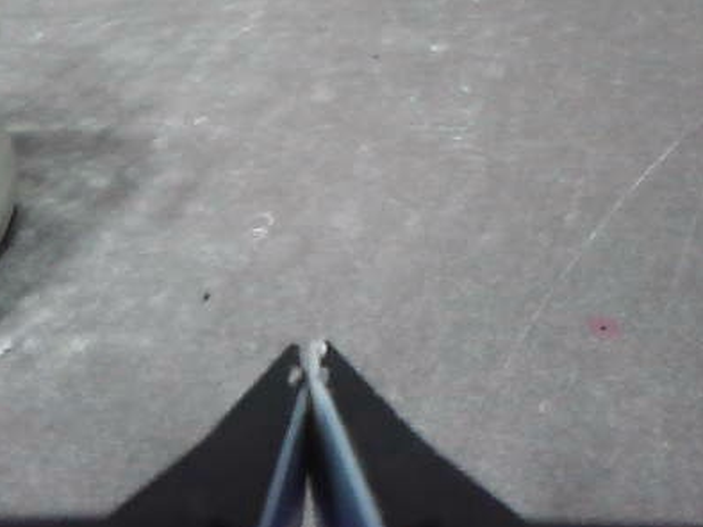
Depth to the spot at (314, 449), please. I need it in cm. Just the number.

11.4

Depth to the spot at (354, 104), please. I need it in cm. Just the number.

46.2

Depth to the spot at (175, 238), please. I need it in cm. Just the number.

38.0

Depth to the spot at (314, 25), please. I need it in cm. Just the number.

56.6

